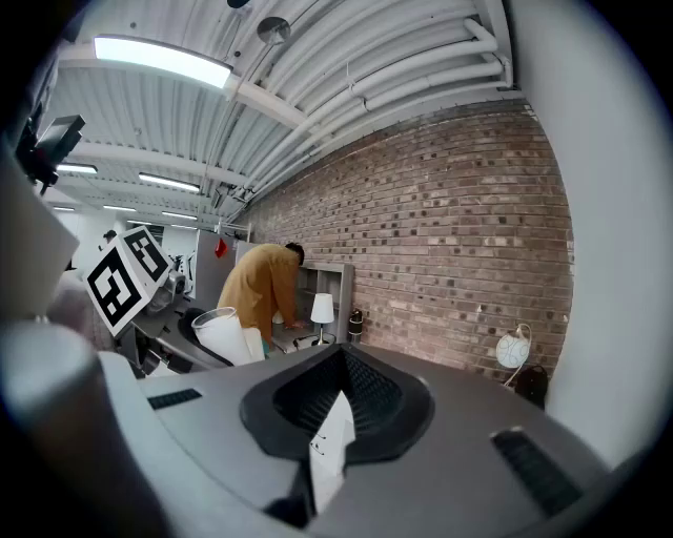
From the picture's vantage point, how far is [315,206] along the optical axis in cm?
160.1

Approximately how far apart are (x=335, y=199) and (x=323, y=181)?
0.341 metres

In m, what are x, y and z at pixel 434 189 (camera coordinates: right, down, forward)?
(0.584, -0.485, 0.849)

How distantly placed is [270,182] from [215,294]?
1736mm

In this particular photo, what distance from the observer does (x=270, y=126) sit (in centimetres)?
145.5

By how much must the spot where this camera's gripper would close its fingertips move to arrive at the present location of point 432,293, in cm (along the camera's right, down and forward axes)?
(53.9, 9.8, 73.5)

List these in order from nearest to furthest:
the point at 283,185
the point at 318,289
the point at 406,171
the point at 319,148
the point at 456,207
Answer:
1. the point at 456,207
2. the point at 406,171
3. the point at 318,289
4. the point at 319,148
5. the point at 283,185

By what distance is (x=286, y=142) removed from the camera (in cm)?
132.7

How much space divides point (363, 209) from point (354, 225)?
0.463ft

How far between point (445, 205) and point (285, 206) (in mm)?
1923

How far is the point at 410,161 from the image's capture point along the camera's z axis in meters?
0.952

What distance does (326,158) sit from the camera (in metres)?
1.565

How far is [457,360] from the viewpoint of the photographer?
0.700 metres

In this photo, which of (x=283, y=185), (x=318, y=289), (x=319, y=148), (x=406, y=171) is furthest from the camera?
(x=283, y=185)

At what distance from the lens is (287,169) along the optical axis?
179.6cm

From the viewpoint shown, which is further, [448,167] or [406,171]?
[406,171]

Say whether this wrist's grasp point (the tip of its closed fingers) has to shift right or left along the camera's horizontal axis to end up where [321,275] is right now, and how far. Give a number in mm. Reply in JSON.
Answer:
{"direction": "left", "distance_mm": 153}

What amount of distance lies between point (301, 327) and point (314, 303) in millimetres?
464

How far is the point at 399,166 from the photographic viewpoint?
1.011 m

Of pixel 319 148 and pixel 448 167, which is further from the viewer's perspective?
pixel 319 148

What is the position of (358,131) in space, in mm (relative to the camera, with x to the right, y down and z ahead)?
(161, -1260, 1210)

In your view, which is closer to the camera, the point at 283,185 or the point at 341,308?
the point at 341,308

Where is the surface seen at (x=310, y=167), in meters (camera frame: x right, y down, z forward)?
(-0.367, -1.230, 1.753)

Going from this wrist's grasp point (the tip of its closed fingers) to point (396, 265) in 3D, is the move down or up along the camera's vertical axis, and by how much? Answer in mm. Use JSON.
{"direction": "up", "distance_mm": 68}

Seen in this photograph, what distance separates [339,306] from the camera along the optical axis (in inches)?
46.13

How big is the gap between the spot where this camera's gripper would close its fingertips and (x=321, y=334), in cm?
103.7

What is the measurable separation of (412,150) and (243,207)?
147.33 inches
